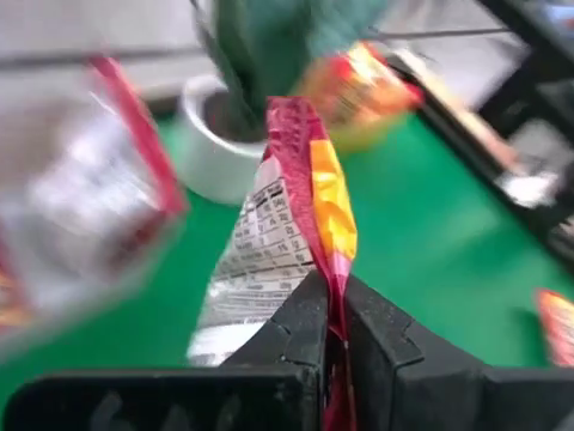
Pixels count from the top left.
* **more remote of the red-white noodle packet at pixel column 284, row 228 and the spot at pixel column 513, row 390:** the red-white noodle packet at pixel column 284, row 228
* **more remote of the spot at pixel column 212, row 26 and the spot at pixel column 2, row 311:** the spot at pixel column 212, row 26
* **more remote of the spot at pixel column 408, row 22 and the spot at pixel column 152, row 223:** the spot at pixel column 408, row 22
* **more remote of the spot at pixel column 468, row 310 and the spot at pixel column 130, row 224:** the spot at pixel column 468, row 310
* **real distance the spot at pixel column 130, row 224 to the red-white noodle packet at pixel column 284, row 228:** 130 millimeters
